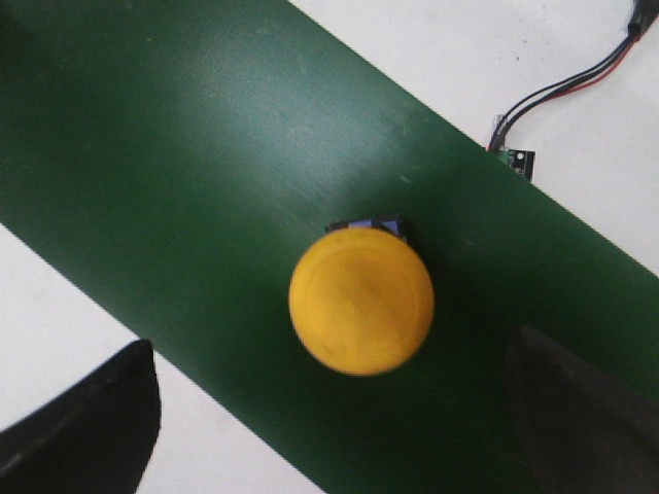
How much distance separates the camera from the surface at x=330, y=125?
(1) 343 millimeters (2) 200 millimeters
(2) 200 millimeters

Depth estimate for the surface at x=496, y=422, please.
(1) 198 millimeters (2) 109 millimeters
(1) 198 millimeters

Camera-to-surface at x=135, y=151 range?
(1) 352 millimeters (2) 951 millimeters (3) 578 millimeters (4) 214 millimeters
(4) 214 millimeters

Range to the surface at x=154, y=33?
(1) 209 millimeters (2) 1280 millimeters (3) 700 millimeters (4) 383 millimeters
(1) 209 millimeters

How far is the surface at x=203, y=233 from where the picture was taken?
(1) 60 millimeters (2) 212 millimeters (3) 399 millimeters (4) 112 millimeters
(2) 212 millimeters

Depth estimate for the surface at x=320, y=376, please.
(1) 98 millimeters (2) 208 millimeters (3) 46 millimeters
(2) 208 millimeters

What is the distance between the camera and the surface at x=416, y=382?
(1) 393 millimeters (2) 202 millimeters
(2) 202 millimeters

